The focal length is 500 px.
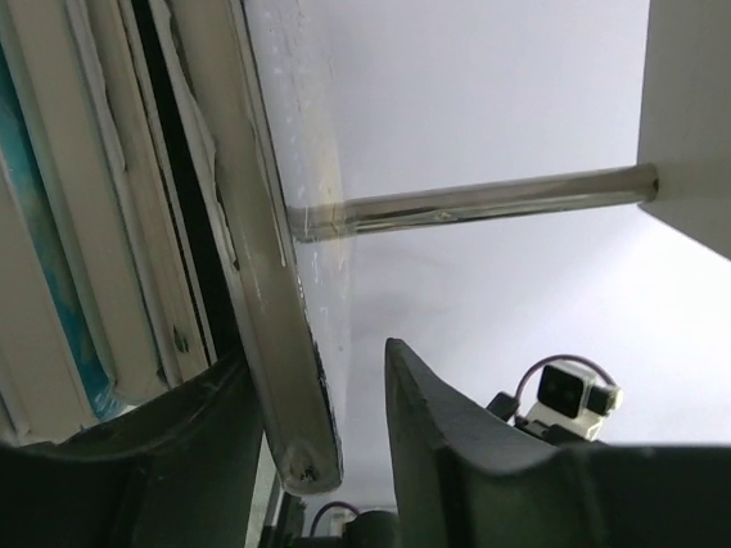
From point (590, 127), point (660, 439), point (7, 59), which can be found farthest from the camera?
point (660, 439)

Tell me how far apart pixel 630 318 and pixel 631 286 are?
0.06 metres

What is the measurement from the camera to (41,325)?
126mm

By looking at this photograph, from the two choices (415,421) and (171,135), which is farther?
(171,135)

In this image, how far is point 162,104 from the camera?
109 millimetres

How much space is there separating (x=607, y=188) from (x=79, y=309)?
12.14 inches

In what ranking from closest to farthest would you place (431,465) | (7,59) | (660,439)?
(431,465) → (7,59) → (660,439)

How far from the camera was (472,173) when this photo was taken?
0.64 m

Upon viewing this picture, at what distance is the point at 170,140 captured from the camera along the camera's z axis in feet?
0.36

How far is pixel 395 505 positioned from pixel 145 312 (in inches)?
35.18

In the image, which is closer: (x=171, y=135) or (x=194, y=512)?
(x=194, y=512)

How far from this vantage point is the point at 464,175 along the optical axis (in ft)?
2.11

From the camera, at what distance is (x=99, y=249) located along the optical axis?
0.394 ft

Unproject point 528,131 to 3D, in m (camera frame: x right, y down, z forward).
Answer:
(0.198, -0.173, 0.622)

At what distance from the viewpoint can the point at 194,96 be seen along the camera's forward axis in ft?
0.31

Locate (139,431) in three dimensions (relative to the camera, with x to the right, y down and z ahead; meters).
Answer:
(-0.035, 0.024, 0.075)

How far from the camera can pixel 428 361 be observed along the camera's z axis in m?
0.77

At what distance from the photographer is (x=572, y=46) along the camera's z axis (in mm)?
582

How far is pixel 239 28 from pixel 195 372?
3.20 inches

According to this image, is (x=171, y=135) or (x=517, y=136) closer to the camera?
(x=171, y=135)

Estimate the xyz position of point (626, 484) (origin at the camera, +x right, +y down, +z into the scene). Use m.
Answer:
(0.016, 0.013, 0.032)

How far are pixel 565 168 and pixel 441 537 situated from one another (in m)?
0.65

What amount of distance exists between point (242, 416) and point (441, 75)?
0.56 metres
